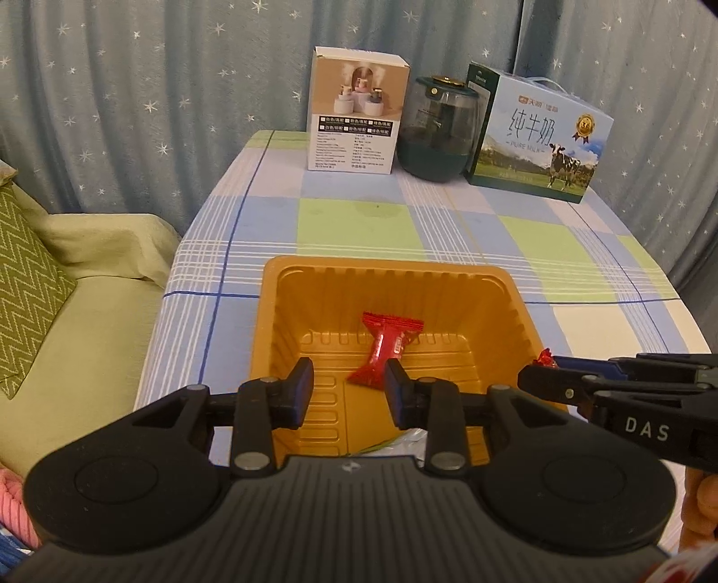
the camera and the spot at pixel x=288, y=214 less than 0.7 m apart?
yes
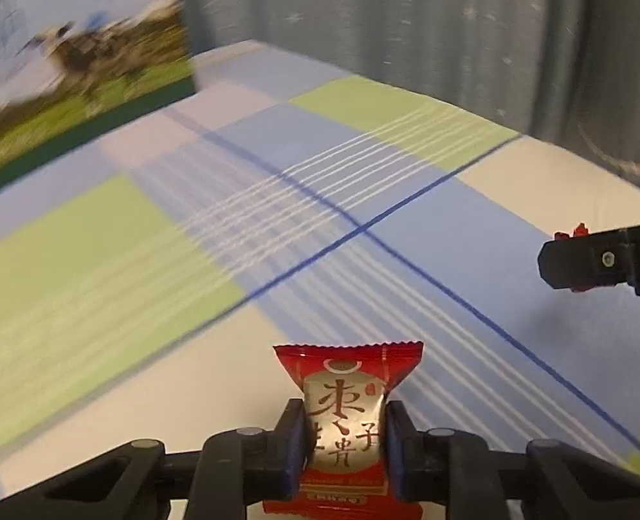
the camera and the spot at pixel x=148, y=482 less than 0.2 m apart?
yes
